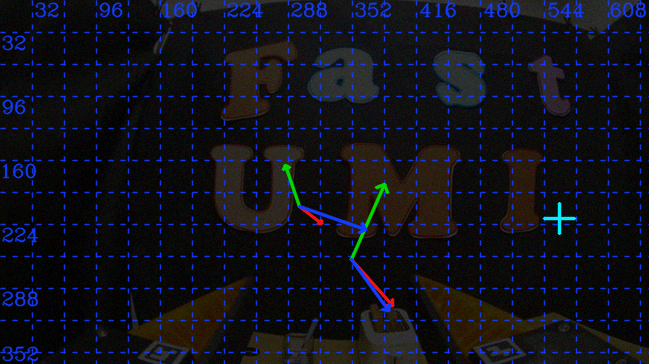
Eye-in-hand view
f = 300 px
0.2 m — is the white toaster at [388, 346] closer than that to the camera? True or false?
False

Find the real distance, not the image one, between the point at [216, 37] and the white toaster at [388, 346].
1.276 m

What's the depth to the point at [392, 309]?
0.682 m

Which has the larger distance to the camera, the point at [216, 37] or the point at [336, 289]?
The point at [216, 37]

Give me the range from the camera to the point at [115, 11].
0.692 m

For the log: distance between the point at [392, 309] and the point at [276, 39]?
1.069 m

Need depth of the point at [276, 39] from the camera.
0.974 m

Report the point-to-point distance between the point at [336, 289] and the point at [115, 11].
1.287 m

